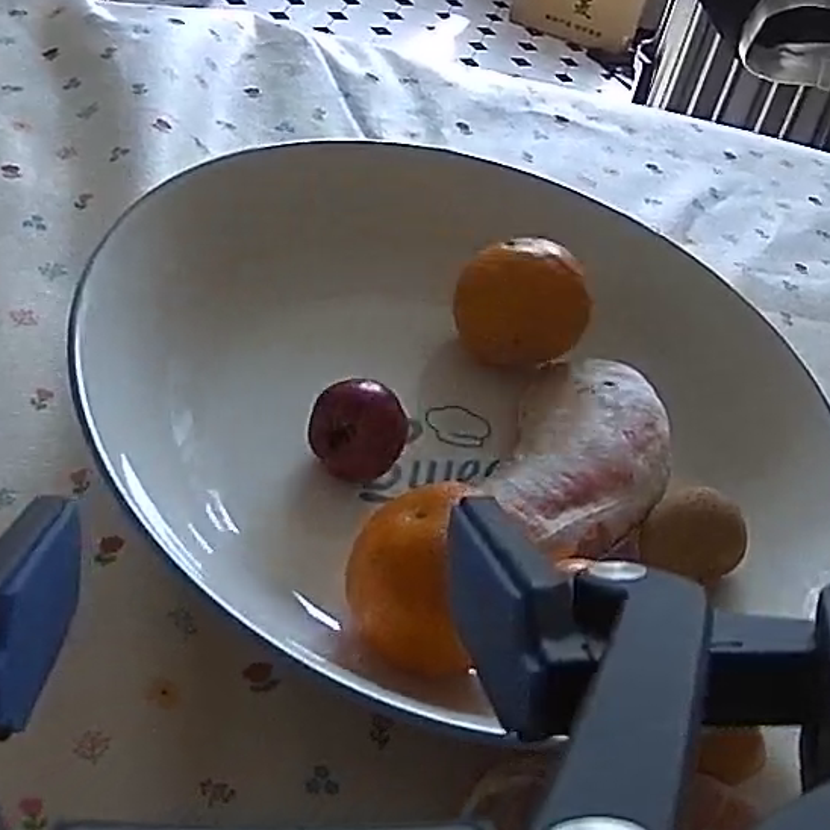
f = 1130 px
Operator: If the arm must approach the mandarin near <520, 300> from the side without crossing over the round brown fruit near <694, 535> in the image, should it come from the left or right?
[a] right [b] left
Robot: b
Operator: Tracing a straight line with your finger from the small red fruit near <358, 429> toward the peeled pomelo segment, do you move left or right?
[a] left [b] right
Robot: b
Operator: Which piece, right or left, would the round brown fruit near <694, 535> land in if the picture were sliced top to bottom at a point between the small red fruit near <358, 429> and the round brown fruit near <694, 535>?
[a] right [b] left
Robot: a
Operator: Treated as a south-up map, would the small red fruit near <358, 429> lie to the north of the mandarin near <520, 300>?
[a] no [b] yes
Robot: b
